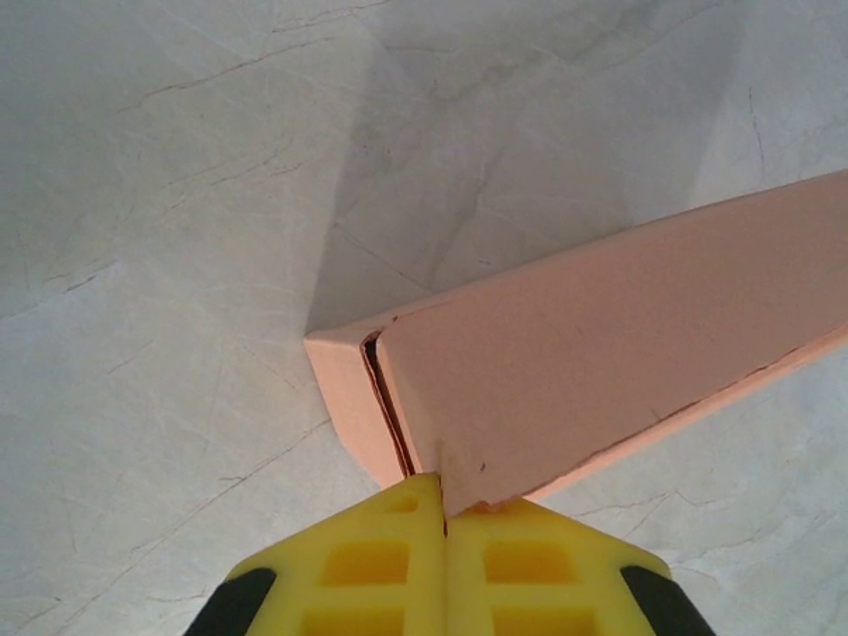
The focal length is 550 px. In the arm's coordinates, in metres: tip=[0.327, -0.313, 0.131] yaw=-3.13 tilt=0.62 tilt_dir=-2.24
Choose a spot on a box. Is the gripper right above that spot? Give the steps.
Box: at (513, 382)
Spot straight below the gripper: (318, 408)
Gap right in the picture ≈ 0.009 m
Gap up in the picture ≈ 0.022 m
Picture right, in the arm's axes = (cos(yaw), sin(yaw)) = (cos(-3.13), sin(-3.13)) = (-1.000, -0.012)
Picture up, in the arm's axes = (-sin(yaw), cos(yaw)) = (0.012, -1.000)
Move = gap right * picture right + gap up * picture up = 0.009 * (-1.000, -0.012) + 0.022 * (0.012, -1.000) = (-0.009, -0.022) m
Target = tip + move = (0.327, -0.313) + (-0.009, -0.022) = (0.318, -0.335) m
Length of the move = sqrt((-0.009)^2 + (-0.022)^2) = 0.024 m
Lined up (within 0.02 m)? 0.024 >= 0.02, so no
